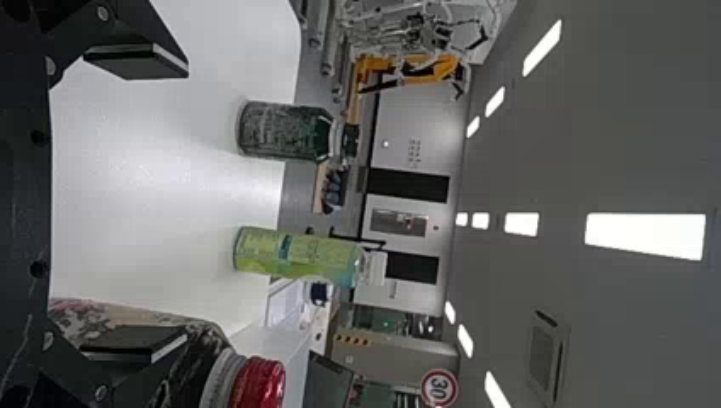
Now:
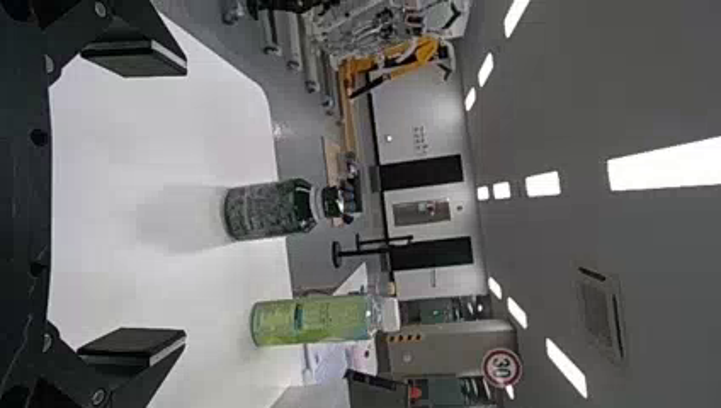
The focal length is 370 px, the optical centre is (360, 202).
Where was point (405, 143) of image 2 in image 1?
[399, 152]
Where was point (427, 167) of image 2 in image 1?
[415, 181]
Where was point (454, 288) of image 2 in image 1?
[411, 304]
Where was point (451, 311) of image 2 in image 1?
[401, 326]
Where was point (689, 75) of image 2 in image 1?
[682, 152]
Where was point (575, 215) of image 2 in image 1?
[545, 259]
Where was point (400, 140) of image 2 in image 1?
[395, 148]
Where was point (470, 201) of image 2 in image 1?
[447, 224]
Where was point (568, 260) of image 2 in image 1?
[527, 301]
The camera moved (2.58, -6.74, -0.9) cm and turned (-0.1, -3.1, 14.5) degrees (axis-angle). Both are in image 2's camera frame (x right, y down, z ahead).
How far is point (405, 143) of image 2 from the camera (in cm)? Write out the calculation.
Match in image 1: (399, 152)
Lens distortion: small
Corrected for the turn = (399, 152) rotated by (0.1, 3.1, -14.5) degrees = (405, 140)
Disparity in y = 140 - 143 = -3 px, too small to triangulate
Estimated depth: about 1059.4 cm
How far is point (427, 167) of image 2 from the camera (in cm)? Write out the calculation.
Match in image 1: (415, 181)
Lens distortion: small
Corrected for the turn = (415, 181) rotated by (0.1, 3.1, -14.5) degrees = (428, 164)
Disparity in y = 164 - 167 = -3 px, too small to triangulate
Estimated depth: about 1053.6 cm
